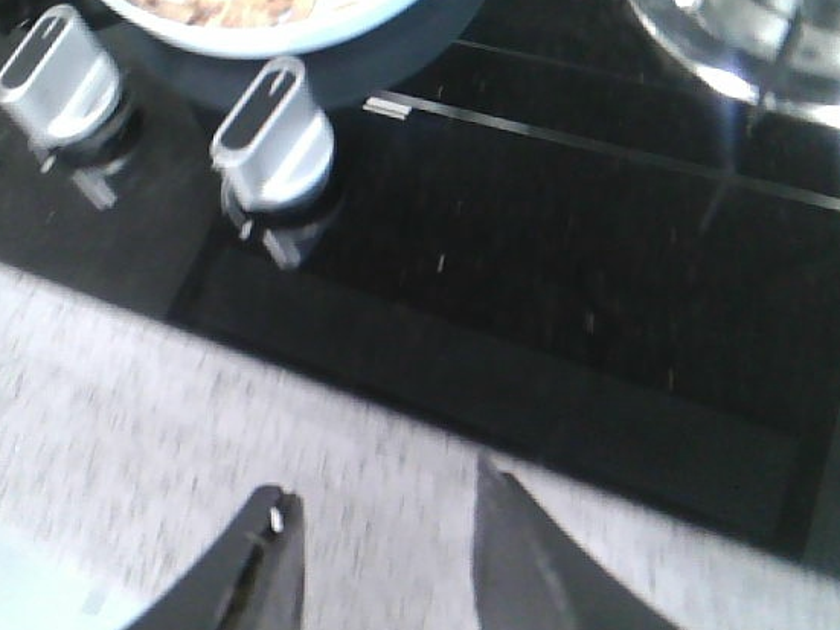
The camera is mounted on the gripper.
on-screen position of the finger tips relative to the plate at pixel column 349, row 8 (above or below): Below
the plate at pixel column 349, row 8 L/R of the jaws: Left
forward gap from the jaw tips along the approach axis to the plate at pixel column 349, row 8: 218 mm
